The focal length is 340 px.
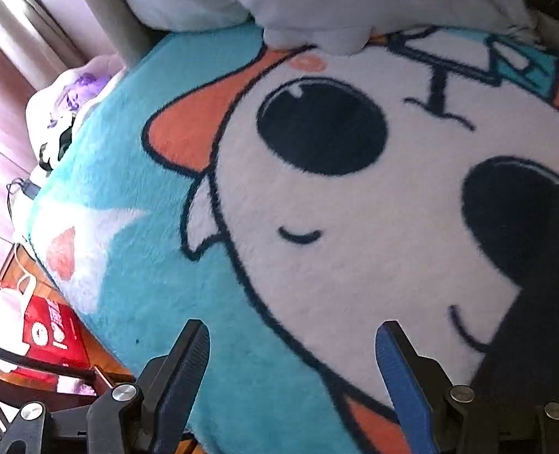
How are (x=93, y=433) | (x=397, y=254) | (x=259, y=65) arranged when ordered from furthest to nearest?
(x=259, y=65) > (x=397, y=254) > (x=93, y=433)

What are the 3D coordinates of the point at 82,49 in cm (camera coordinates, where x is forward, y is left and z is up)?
(106.7, 80.6, 72.5)

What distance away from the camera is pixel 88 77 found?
845mm

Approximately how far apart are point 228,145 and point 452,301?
0.614 ft

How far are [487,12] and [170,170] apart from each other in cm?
30.4

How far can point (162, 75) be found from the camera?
32.4 cm

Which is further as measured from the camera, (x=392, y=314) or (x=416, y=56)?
(x=416, y=56)

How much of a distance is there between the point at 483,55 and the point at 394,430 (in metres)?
0.28

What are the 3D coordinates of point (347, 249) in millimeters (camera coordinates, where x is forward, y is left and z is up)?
(189, -39, -13)

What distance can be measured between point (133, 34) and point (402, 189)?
1.320 ft

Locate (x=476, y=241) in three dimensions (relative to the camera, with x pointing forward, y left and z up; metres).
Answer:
(0.168, -0.112, -0.007)

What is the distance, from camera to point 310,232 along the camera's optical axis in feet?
0.66

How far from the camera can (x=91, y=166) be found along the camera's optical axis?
295 millimetres

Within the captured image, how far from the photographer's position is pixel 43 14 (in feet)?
2.81

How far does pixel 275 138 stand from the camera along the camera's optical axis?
24.0 centimetres

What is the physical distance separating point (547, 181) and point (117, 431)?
0.25m

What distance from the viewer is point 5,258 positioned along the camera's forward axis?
143.1cm

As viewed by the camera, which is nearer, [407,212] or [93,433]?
[93,433]

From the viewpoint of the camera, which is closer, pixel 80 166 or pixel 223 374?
pixel 223 374

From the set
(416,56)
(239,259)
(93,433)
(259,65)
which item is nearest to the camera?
(93,433)

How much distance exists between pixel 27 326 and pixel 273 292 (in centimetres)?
107.5

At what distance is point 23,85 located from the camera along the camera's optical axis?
1.04 m

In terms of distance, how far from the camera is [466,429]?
5.8 centimetres
